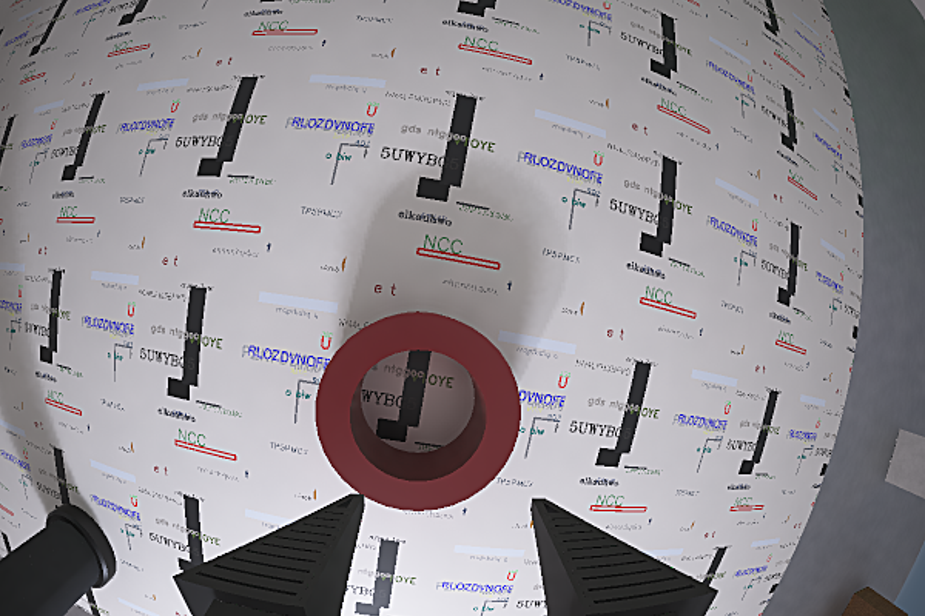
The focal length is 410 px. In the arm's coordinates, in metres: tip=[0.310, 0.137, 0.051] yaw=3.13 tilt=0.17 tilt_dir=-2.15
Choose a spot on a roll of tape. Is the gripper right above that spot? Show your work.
Roll of tape: at (426, 468)
Spot straight below the gripper: (430, 402)
Gap right in the image: about -0.004 m
Gap up in the image: about -0.036 m
Image right, in the arm's axes = (cos(yaw), sin(yaw)) = (cos(3.13), sin(3.13)) = (-1.000, 0.012)
Image up, in the arm's axes = (-sin(yaw), cos(yaw)) = (-0.012, -1.000)
Move = gap right * image right + gap up * image up = -0.004 * (-1.000, 0.012) + (-0.036) * (-0.012, -1.000) = (0.004, 0.036) m
Goal = tip + move = (0.310, 0.137) + (0.004, 0.036) = (0.314, 0.173) m
Distance to move = sqrt(0.004^2 + 0.036^2) = 0.036 m
Lined up (within 0.02 m)? 0.036 >= 0.02, so no
